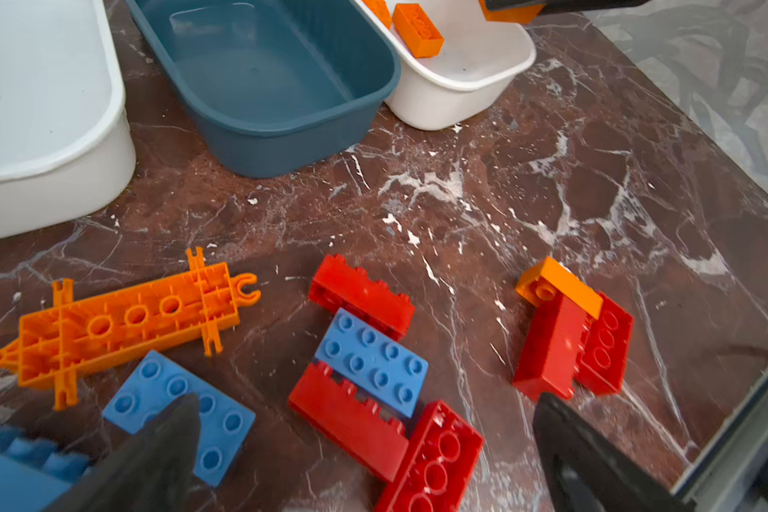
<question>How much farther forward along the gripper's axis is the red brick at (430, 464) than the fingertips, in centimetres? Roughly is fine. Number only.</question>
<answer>4</answer>
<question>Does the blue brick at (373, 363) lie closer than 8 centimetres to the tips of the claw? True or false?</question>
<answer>false</answer>
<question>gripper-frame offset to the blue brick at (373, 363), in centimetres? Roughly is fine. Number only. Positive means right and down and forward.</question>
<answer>(1, 7, 8)</answer>
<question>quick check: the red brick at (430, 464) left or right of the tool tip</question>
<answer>right</answer>
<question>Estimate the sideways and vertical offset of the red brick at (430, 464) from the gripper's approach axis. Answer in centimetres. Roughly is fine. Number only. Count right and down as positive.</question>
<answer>(4, 10)</answer>
